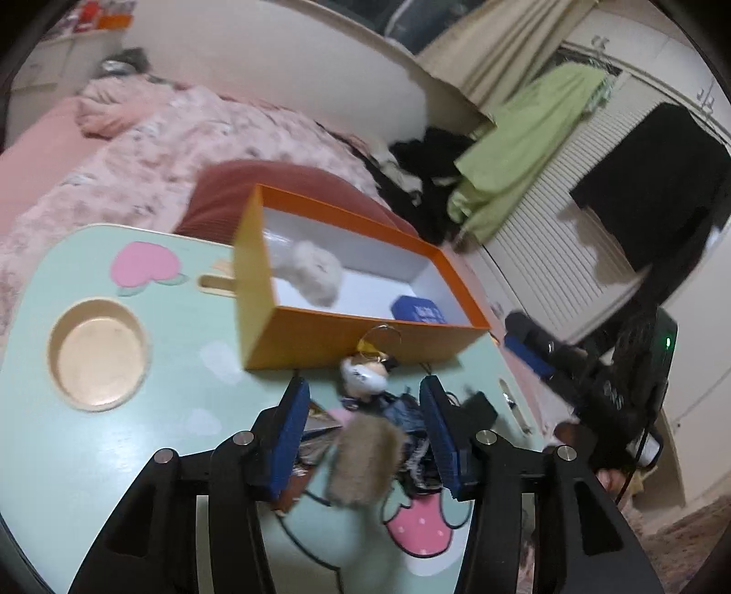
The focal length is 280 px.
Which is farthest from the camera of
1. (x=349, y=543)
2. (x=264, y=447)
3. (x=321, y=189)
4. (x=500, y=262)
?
(x=500, y=262)

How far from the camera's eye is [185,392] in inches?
5.38

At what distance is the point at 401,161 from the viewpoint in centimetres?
119.9

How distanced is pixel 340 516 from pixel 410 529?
0.182 ft

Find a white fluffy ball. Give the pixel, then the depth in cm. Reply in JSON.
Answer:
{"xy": [312, 274], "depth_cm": 23.4}

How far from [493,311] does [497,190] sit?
477 mm

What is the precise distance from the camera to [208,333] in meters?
0.17

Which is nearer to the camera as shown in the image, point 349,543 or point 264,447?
point 264,447

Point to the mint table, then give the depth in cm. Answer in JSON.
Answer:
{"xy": [136, 434], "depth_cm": 10.2}

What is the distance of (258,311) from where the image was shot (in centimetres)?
15.3

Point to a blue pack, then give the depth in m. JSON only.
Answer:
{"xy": [421, 313], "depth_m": 0.294}

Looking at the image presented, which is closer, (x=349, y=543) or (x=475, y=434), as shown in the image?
(x=475, y=434)

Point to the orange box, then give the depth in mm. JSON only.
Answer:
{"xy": [346, 341], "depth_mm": 184}

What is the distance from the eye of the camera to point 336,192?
0.32 metres

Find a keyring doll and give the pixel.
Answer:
(366, 373)

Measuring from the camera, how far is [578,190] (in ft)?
2.37

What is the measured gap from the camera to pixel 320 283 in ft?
0.78

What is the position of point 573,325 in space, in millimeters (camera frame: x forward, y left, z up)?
(793, -731, -48)

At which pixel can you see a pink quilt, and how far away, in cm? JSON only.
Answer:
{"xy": [182, 137], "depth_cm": 39.9}

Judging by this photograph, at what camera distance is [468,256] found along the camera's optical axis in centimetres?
118.0

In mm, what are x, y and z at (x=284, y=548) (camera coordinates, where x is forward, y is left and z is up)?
(107, 43, -127)

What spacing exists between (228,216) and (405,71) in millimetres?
1261

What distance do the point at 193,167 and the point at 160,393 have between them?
470 mm
